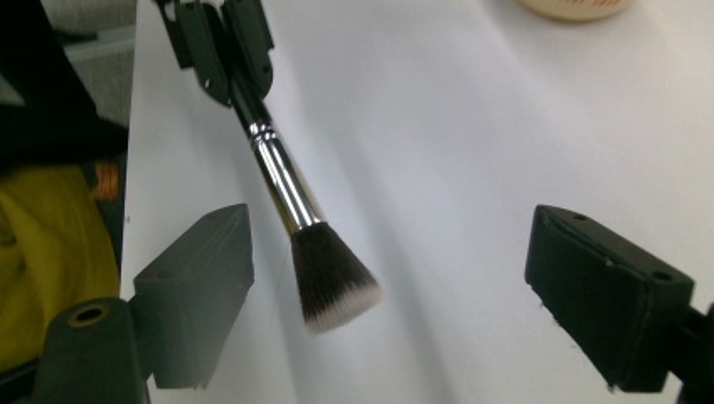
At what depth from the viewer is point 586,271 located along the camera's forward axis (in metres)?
0.074

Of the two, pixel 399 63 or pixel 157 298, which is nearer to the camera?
pixel 157 298

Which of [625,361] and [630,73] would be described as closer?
[625,361]

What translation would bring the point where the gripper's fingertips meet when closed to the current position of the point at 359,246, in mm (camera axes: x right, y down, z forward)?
(-7, 14, 72)

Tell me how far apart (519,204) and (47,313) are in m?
0.282

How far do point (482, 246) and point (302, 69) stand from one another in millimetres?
157

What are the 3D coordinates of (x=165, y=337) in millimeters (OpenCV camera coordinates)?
(-35, 25, 66)

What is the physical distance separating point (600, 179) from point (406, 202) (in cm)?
10.7

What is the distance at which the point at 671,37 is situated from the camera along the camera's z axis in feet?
0.799

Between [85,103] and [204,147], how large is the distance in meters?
0.322

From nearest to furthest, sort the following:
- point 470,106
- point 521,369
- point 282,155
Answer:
point 282,155 < point 521,369 < point 470,106

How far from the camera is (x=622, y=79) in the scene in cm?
22.9

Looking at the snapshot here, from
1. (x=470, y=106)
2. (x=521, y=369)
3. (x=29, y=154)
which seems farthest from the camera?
(x=29, y=154)

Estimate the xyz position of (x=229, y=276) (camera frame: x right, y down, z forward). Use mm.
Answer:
(-29, 17, 85)

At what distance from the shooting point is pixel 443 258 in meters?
0.181

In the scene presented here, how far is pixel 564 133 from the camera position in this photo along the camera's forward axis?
0.212 m

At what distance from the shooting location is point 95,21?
1344 mm

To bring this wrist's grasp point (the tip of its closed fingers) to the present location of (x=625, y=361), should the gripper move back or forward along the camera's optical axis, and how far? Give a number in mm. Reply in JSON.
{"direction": "back", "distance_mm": 46}

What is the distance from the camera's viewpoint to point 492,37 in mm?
247

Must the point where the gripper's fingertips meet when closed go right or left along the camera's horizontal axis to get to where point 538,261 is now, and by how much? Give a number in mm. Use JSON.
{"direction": "right", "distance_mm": 37}

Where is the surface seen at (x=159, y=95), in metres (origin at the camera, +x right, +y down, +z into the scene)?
(-0.125, -0.068, 0.230)

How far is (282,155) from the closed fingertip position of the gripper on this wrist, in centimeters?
4.7

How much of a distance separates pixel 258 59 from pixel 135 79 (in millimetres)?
142

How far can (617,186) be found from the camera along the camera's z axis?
7.71 inches

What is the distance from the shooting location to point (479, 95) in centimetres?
22.5

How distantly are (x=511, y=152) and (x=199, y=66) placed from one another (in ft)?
0.539

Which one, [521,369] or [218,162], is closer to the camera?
[521,369]
